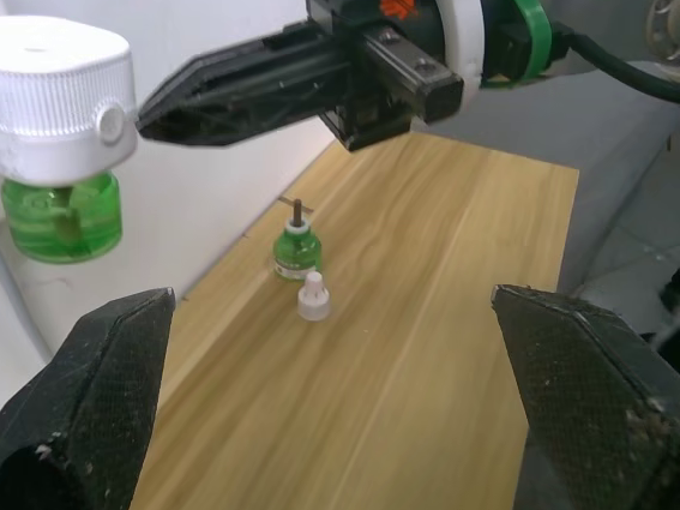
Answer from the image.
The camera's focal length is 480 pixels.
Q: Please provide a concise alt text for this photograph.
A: A dark robotic arm extends above a wooden surface holding a small green bottle and a white cap.
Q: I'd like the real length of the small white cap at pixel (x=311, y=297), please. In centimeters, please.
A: Around 4.2 centimetres.
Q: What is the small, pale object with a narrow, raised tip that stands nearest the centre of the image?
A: It is a small white cap.
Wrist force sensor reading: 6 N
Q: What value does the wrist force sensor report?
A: 6 N
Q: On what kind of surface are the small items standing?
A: A light wooden tabletop
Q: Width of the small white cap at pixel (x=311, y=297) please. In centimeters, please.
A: Around 2.6 centimetres.
